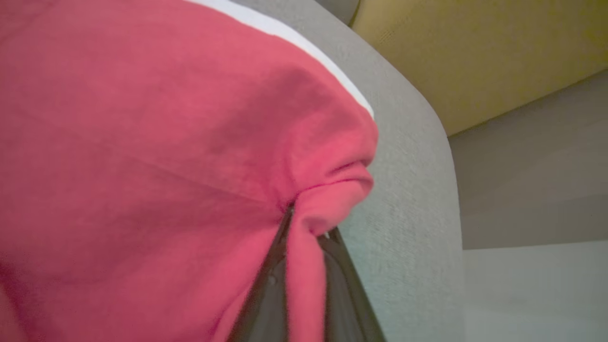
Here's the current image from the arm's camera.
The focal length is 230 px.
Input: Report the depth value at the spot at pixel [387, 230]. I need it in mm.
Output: It's about 184 mm away.
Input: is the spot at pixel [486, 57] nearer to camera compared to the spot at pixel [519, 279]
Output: yes
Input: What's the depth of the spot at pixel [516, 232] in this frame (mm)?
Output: About 476 mm from the camera.
